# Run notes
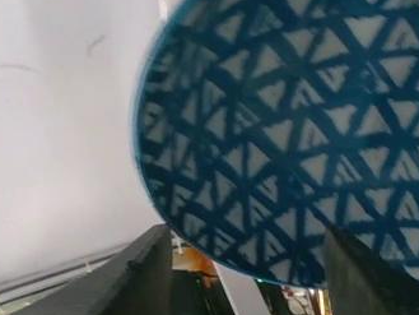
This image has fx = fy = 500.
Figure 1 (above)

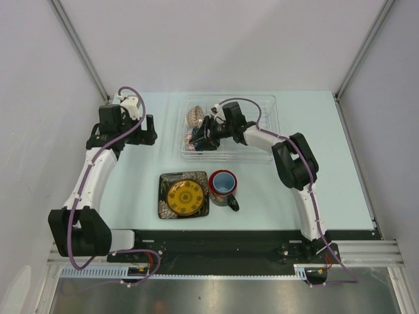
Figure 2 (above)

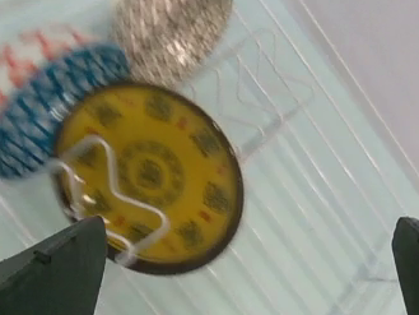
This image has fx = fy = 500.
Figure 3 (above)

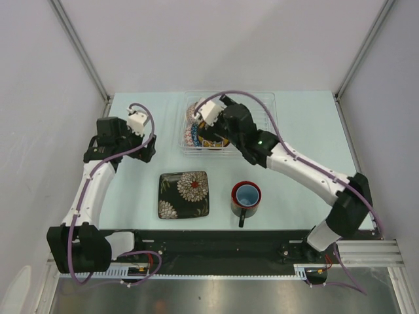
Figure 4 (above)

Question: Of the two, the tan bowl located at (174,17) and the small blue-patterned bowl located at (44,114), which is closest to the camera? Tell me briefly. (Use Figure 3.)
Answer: It looks like the small blue-patterned bowl is nearer.

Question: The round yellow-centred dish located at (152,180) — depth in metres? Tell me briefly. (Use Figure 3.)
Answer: Maybe 0.347 m.

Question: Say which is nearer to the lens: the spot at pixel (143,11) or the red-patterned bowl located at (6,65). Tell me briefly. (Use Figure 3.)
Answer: It looks like the red-patterned bowl located at (6,65) is nearer.

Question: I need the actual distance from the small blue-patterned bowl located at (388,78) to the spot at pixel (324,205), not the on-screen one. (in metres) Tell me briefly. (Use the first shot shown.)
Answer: Close to 0.045 m.

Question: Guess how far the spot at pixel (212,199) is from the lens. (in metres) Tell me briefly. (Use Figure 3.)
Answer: Approximately 0.349 m.

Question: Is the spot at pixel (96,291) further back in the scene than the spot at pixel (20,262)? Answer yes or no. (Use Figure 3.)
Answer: Yes

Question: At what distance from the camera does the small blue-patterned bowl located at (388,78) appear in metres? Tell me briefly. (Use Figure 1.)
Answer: About 0.152 m.

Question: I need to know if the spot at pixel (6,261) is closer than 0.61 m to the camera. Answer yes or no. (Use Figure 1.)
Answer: No

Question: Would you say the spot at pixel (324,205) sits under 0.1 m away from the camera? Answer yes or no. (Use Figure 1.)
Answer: No

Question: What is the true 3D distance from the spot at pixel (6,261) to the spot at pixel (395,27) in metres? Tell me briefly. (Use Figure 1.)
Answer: Straight line: 0.847 m.

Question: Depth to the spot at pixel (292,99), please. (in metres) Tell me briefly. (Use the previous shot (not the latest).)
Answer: About 0.549 m from the camera.

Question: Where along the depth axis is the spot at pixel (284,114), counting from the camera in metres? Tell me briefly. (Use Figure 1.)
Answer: It's about 0.153 m away.

